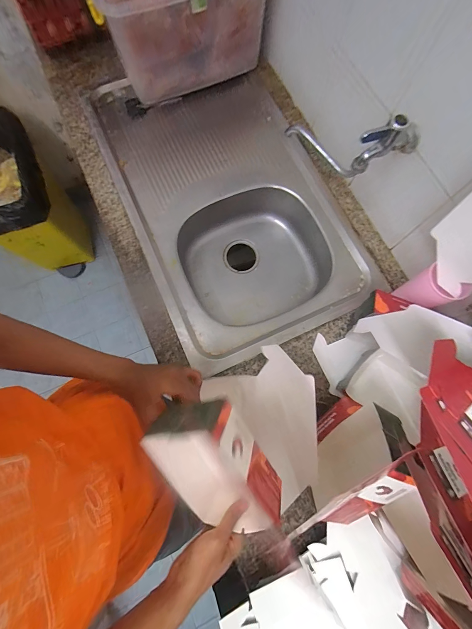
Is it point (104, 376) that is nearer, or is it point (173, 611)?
point (173, 611)

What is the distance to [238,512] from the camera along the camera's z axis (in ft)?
1.323

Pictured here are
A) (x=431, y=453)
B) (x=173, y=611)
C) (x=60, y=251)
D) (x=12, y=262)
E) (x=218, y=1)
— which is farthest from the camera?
(x=12, y=262)

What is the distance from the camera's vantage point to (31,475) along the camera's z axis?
28.3cm

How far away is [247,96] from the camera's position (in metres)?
0.840

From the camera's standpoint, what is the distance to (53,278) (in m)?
1.609

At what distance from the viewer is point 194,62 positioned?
0.734m

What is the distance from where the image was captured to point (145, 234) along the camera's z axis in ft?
2.348

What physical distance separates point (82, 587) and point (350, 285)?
0.690m

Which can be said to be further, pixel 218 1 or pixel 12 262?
pixel 12 262

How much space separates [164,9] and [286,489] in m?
0.983

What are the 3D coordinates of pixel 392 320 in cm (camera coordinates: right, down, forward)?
(28.4, 1.0, 51.3)

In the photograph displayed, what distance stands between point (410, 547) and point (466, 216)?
0.569 meters

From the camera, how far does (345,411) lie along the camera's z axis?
0.519m

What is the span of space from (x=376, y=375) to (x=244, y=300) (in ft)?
1.270

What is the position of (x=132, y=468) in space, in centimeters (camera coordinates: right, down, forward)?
(-15.2, 22.6, 41.3)

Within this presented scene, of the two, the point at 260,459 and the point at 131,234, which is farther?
the point at 131,234

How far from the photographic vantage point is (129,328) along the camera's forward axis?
5.039 feet

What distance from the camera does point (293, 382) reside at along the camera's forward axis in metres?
0.514

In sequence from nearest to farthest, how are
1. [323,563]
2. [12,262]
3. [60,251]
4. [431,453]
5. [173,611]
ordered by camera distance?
[173,611], [431,453], [323,563], [60,251], [12,262]

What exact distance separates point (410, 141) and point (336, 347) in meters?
0.420

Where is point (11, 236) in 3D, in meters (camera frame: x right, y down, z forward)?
(-0.973, -0.339, 1.222)

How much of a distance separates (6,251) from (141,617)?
1.831 meters
